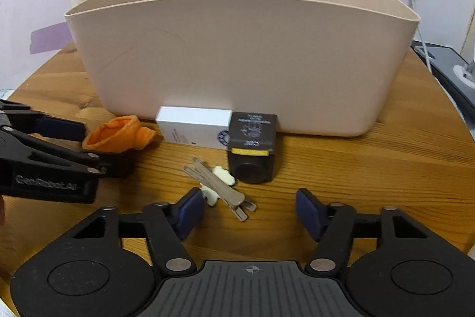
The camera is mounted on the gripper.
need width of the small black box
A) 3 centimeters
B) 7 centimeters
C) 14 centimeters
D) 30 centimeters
A) 3 centimeters
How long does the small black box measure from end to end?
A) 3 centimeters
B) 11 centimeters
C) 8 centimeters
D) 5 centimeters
D) 5 centimeters
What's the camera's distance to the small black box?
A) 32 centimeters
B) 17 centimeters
B) 17 centimeters
